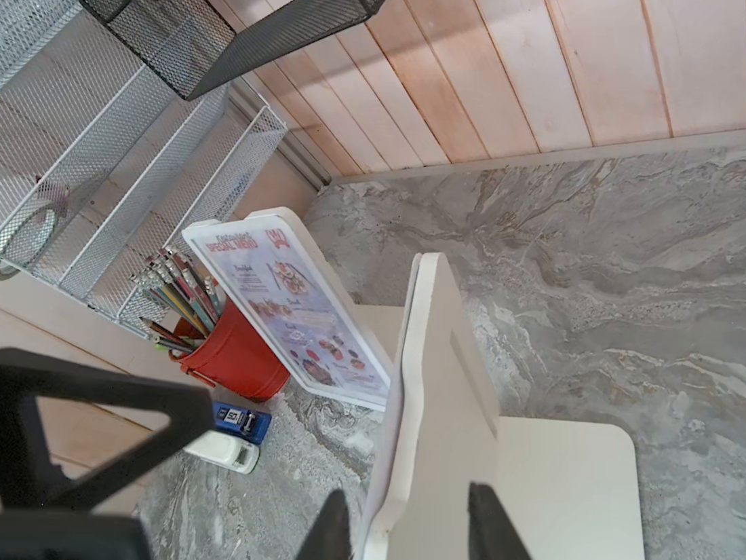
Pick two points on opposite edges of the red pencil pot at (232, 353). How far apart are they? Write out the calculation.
True size ≈ 10.9 cm
Edges: (209, 337), (275, 395)
Apparent size = √((275 − 209)² + (395 − 337)²) = 88 px
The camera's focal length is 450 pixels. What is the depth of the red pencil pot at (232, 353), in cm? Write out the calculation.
Distance from the camera = focal length × true size / apparent size = 450 × 10.9 / 88 = 55.7 cm
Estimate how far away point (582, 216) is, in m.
0.443
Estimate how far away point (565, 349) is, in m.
0.379
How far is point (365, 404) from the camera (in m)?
0.465
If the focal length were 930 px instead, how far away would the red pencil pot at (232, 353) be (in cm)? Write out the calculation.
Distance from the camera = focal length × true size / apparent size = 930 × 10.9 / 88 = 115.2 cm
